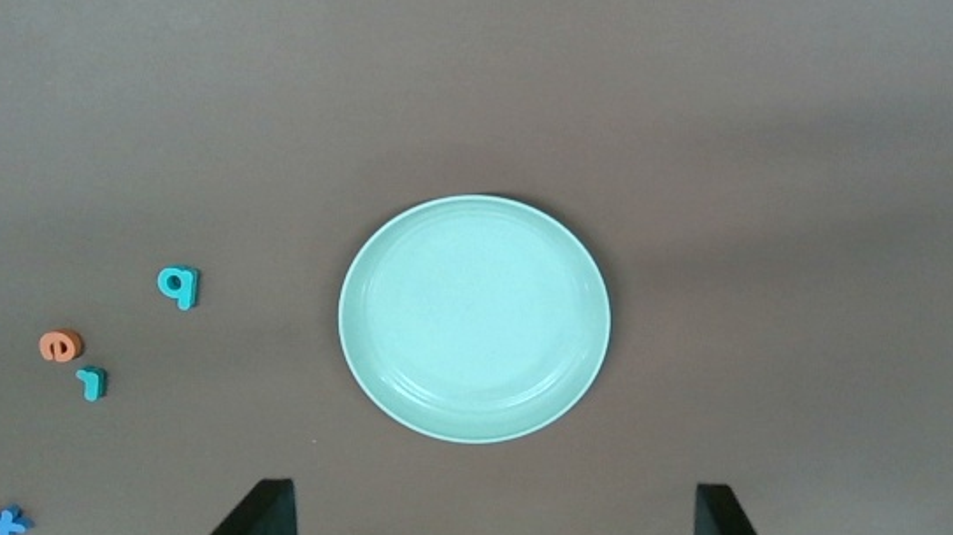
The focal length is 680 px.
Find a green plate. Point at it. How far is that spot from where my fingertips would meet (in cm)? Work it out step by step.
Where the fingertips would meet: at (501, 499), depth ≈ 16.4 cm
Green plate: at (474, 318), depth ≈ 52.0 cm
Ahead = object depth − fingertip depth = 52.0 − 16.4 = 35.6 cm
Right of the fingertips ≈ -4.4 cm
Down from the fingertips ≈ -0.9 cm
Straight-line distance = √(ahead² + right² + down²) = √(35.6² + (-4.4)² + (-0.9)²) = 35.9 cm
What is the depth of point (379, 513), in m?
0.577
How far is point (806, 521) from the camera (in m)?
0.596
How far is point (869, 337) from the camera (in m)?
0.542
